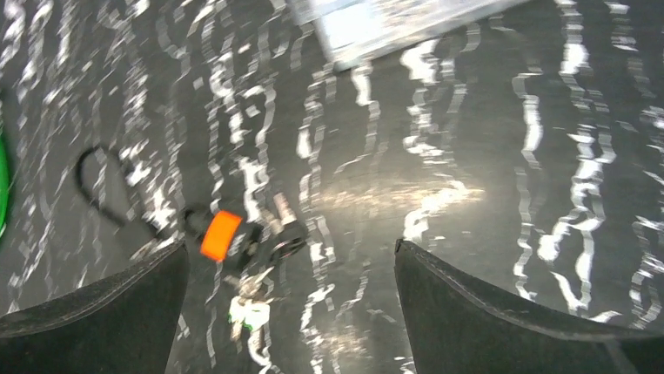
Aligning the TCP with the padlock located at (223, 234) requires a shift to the left.
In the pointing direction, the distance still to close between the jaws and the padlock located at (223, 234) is 11.6 centimetres.
